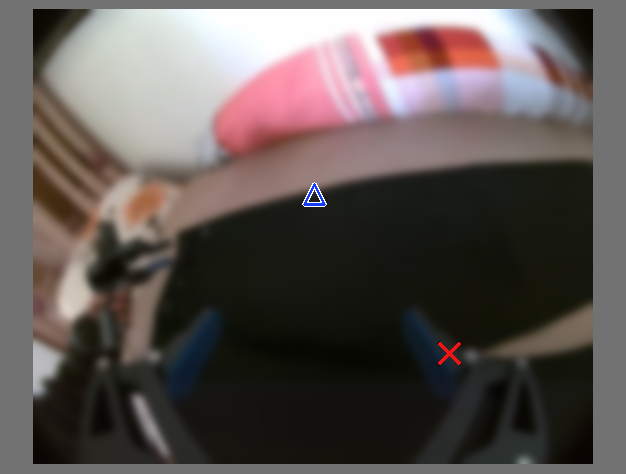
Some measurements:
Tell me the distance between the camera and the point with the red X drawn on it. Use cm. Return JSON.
{"value_cm": 6.4}
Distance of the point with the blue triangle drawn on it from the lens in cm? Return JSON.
{"value_cm": 26.8}
